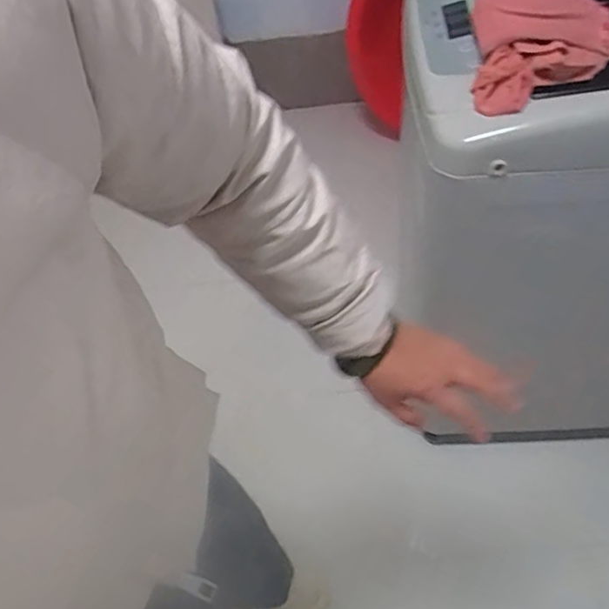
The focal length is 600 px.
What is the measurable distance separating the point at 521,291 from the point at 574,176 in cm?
19.1

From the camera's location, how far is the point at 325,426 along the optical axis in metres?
1.315

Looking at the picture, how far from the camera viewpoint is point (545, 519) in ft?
3.954

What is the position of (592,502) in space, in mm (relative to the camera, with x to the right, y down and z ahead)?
(588, 403, 1201)

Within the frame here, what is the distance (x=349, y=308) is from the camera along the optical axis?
19.38 inches

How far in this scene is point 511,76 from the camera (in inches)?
27.42

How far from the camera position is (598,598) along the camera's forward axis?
1111mm

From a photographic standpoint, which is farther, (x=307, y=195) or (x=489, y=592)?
(x=489, y=592)

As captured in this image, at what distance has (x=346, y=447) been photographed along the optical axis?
4.285 feet

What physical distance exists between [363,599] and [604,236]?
2.754 ft

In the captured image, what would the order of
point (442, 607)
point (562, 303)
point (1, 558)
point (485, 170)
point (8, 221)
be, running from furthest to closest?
1. point (442, 607)
2. point (562, 303)
3. point (485, 170)
4. point (1, 558)
5. point (8, 221)

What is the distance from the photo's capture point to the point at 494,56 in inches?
27.50

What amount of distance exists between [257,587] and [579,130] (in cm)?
91.9

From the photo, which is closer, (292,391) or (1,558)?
(1,558)

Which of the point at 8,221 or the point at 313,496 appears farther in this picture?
the point at 313,496

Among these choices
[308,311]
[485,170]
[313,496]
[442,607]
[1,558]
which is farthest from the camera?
[313,496]

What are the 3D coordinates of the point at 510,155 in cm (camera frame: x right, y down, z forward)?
(24.3, -17.6, 69.3)

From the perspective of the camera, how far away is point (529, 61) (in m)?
0.686

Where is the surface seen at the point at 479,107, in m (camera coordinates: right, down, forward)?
(0.211, -0.237, 0.707)

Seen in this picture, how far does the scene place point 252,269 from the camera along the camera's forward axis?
46.6 cm

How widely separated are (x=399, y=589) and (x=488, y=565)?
0.184 m

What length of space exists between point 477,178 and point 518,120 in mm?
80

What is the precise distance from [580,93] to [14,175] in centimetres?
65.6
